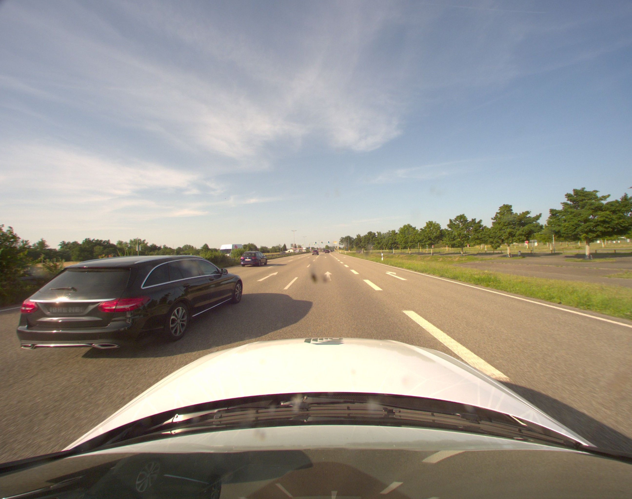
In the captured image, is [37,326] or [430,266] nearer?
[37,326]

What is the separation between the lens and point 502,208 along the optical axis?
3692 cm

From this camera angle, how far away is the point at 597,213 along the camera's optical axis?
25798 mm

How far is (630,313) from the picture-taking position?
4.96 metres

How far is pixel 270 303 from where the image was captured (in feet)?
21.9

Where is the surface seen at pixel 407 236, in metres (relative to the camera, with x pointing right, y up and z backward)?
(22.97, 3.05, -62.75)

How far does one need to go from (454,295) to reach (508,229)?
36108 millimetres

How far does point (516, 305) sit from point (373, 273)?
29.1 ft

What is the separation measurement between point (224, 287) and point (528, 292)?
9.10 meters

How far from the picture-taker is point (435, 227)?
53409 millimetres

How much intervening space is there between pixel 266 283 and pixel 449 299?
738 centimetres

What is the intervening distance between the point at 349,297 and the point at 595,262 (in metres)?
33.0

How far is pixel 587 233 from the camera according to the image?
26.1 meters

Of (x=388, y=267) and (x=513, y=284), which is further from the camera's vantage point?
(x=388, y=267)

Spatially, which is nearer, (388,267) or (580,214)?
(388,267)

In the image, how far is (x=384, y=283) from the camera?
34.5 ft

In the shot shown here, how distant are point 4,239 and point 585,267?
124 ft

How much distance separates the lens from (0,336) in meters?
1.97

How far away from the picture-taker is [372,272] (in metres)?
15.2

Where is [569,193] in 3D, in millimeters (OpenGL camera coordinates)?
(30084, 6486, -28600)

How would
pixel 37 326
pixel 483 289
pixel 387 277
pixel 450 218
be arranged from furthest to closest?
pixel 450 218 → pixel 387 277 → pixel 483 289 → pixel 37 326

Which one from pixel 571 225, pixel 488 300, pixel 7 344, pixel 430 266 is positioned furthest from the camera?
pixel 571 225

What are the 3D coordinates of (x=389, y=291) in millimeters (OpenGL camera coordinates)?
(2402, -1506, -8255)
